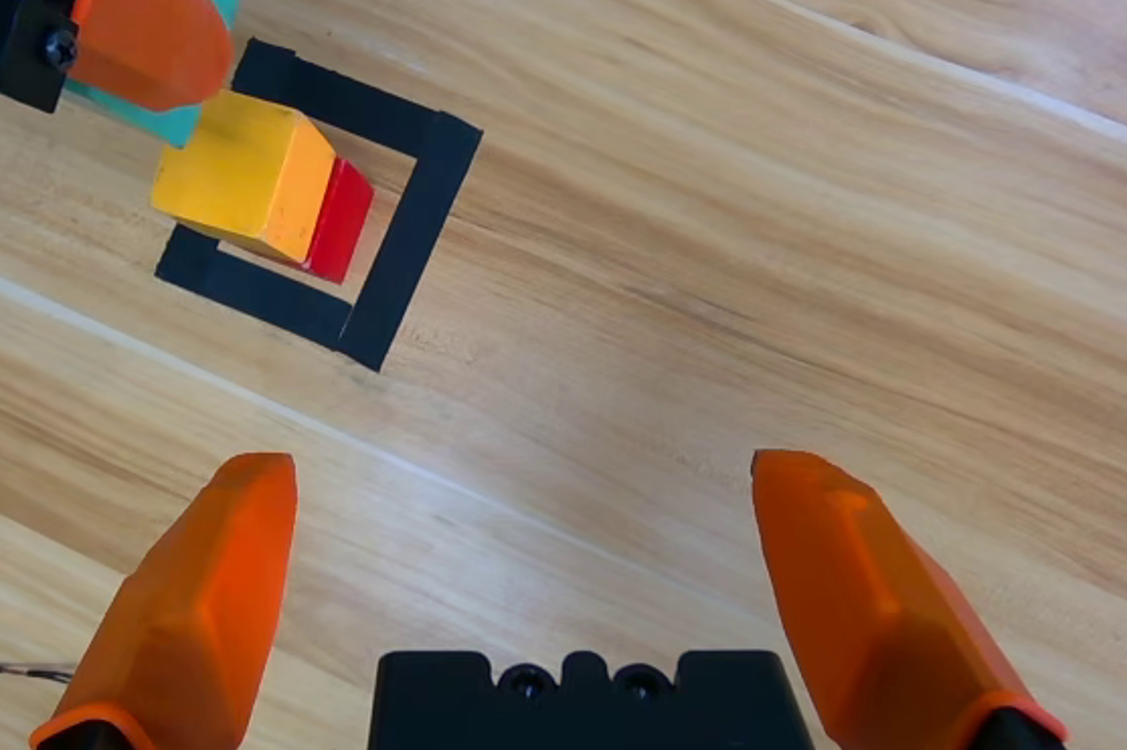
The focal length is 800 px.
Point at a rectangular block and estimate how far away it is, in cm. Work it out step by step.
Location: (347, 201)
Opposite edges: (324, 277), (357, 171)
Size in pixels = √((357 - 324)² + (277 - 171)²) = 111 px
Physical size ≈ 4.0 cm
Distance = focal length · physical size / size in pixels = 800 · 4.0 / 111 = 28.8 cm
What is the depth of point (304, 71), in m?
0.314
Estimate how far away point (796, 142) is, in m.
0.296
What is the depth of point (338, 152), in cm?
31.3
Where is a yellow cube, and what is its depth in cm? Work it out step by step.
Location: (247, 176)
Opposite edges: (166, 148), (323, 196)
Size in pixels = √((323 - 166)² + (196 - 148)²) = 164 px
Physical size ≈ 4.9 cm
Distance = focal length · physical size / size in pixels = 800 · 4.9 / 164 = 23.9 cm
